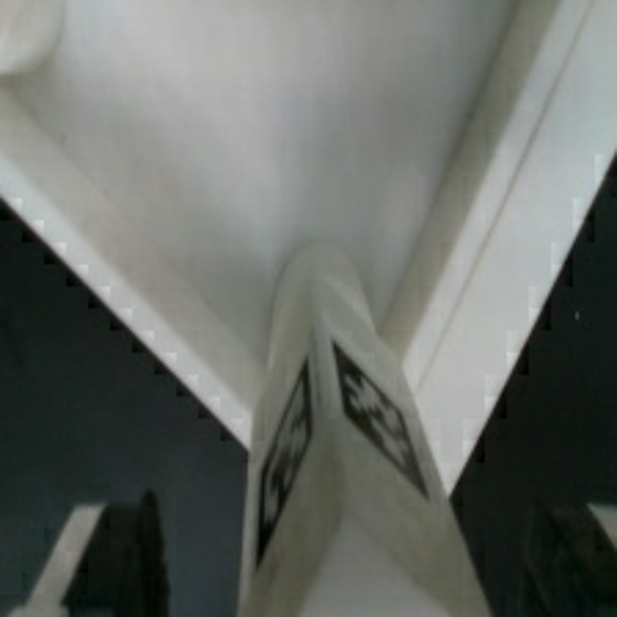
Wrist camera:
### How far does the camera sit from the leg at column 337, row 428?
7.1 centimeters

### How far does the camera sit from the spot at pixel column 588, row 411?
16.2 centimeters

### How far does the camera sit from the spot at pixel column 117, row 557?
6.9 centimeters

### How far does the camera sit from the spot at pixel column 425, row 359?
12.6 centimeters

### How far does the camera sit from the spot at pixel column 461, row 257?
12.1 centimeters

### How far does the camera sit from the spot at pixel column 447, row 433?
13.0 centimeters

